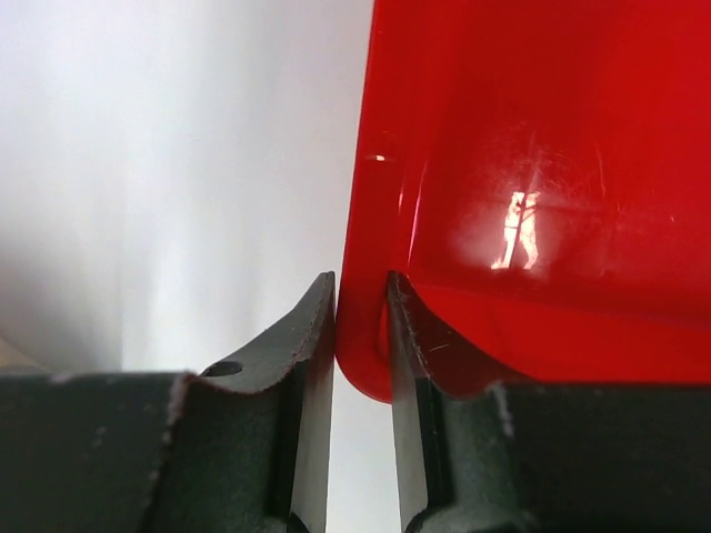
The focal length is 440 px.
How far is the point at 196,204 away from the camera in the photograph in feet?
0.756

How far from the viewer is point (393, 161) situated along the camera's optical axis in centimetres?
13.0

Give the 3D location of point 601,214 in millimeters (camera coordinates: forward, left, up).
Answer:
(171, -97, 14)

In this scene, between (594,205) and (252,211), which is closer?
(594,205)

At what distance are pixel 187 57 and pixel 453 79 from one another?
0.141 m

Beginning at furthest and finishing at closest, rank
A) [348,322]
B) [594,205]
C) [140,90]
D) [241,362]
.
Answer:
[140,90], [594,205], [348,322], [241,362]

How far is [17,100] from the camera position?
0.770 feet

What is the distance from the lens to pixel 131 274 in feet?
0.793

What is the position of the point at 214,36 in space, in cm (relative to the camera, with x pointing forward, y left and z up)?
(21.6, 7.5, 10.8)

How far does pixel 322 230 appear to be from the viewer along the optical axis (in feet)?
0.736

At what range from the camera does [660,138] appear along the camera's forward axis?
167mm

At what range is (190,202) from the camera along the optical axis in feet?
0.757

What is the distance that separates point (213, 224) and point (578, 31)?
0.625 feet

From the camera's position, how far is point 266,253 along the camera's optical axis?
23.0cm

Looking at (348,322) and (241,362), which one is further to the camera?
(348,322)

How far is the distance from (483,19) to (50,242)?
0.850ft
